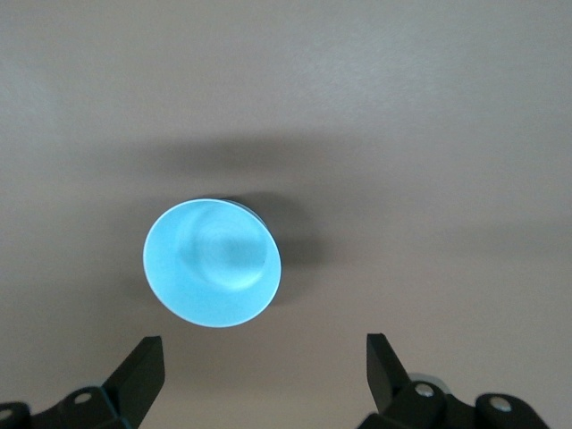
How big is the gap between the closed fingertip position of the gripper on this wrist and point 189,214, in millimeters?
189

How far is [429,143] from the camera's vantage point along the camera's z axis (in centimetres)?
30.4

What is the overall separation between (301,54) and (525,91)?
19.0cm

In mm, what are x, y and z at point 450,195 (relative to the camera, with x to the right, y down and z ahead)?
(148, -19, 316)

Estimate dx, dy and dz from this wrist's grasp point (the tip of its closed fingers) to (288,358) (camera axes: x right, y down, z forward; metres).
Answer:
(0.011, 0.097, 0.214)

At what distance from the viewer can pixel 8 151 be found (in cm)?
33.0

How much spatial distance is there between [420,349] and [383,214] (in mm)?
156

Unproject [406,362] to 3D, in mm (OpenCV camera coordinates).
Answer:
(127, 158, 370)

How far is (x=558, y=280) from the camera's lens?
1.091 feet

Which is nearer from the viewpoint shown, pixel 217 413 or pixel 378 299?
pixel 378 299

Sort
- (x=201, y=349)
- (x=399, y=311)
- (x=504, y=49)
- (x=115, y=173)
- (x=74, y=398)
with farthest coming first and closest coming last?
(x=201, y=349) → (x=399, y=311) → (x=115, y=173) → (x=504, y=49) → (x=74, y=398)

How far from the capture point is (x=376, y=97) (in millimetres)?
296

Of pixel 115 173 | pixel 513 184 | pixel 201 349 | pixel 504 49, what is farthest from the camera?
pixel 201 349

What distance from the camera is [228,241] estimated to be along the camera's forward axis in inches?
13.40

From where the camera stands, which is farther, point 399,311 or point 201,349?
point 201,349

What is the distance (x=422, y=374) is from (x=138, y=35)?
43.3cm

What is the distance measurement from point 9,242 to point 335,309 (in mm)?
348

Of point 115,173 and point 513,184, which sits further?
point 115,173

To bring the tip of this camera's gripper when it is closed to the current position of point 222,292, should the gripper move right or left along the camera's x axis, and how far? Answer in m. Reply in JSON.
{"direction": "left", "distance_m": 0.055}

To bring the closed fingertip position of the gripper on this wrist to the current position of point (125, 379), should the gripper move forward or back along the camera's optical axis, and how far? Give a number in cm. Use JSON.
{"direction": "back", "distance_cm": 4.8}

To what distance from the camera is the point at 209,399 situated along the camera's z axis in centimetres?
40.1

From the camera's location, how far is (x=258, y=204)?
1.083ft

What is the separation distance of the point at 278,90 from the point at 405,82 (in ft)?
0.354

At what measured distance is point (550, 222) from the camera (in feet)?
1.040

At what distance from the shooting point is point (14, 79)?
1.018 feet

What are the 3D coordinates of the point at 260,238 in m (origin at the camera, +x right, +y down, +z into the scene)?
(-0.027, 0.022, 0.337)

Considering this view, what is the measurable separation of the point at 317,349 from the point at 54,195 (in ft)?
1.025
